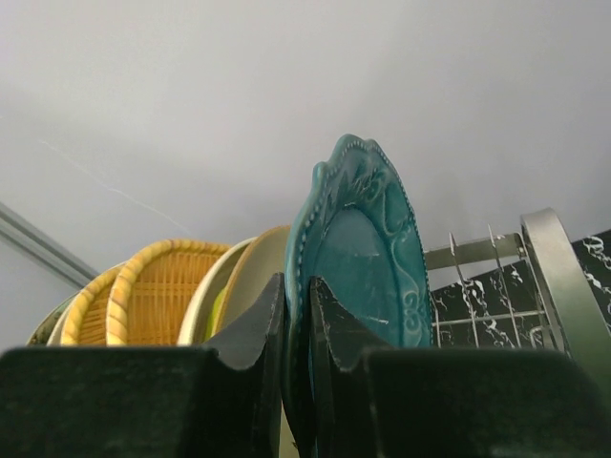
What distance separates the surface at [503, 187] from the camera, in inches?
22.3
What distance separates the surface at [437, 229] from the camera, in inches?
24.4
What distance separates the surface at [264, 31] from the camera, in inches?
16.0
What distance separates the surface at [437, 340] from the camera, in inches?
25.7
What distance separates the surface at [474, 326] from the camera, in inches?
24.7
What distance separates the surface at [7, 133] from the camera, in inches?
18.4
